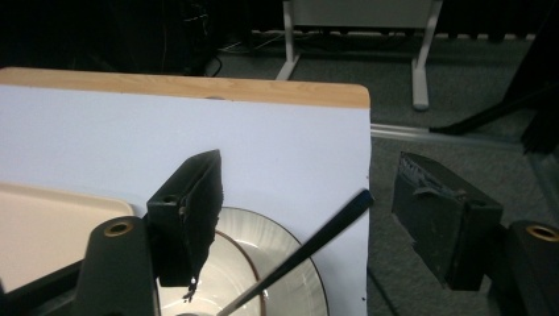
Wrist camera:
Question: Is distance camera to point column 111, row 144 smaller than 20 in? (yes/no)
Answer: Yes

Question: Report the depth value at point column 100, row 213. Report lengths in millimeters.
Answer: 297 mm

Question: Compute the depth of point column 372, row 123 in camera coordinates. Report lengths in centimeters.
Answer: 138.2 cm

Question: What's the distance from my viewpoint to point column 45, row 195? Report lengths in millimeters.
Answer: 316 mm

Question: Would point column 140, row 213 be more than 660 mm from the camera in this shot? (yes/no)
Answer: No

